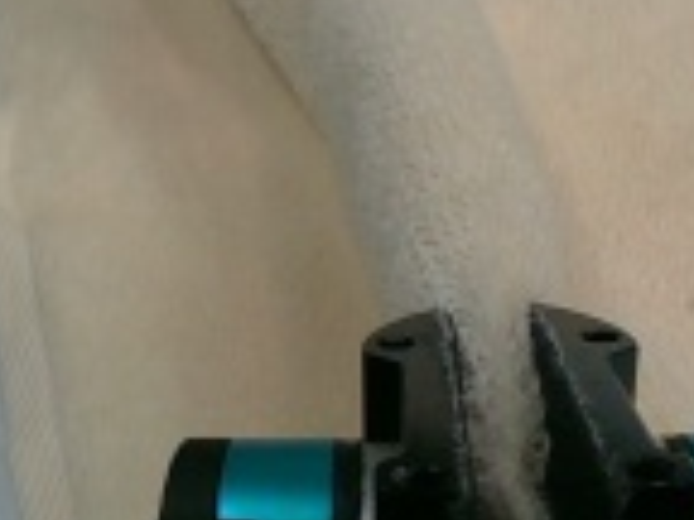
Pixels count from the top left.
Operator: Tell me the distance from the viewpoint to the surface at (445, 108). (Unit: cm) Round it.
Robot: 17
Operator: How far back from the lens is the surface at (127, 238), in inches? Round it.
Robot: 9
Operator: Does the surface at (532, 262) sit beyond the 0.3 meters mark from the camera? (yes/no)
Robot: no
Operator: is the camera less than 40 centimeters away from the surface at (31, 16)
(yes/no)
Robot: yes
